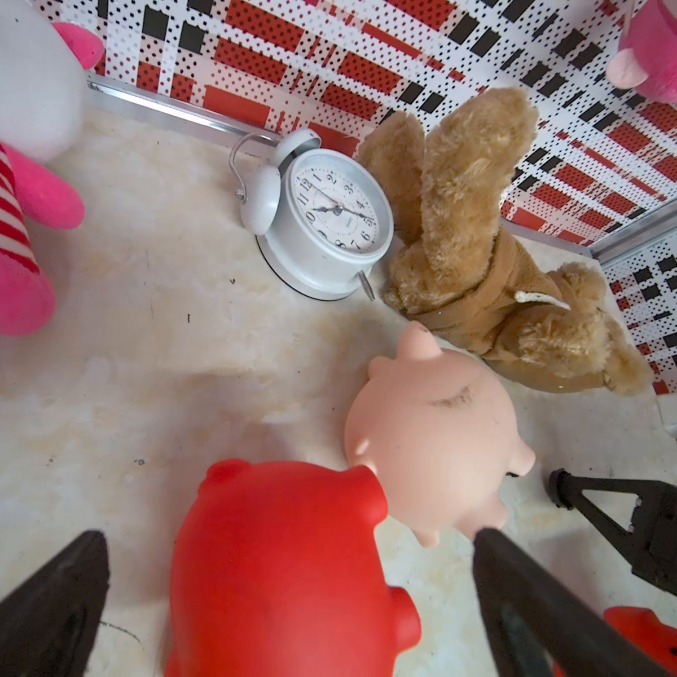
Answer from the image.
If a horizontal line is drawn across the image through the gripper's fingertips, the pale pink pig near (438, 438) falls above it.
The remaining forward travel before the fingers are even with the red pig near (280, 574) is 0.031 meters.
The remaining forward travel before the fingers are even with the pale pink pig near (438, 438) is 0.113 meters.
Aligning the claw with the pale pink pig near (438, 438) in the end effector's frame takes 0.090 meters to the right and 0.065 meters down.
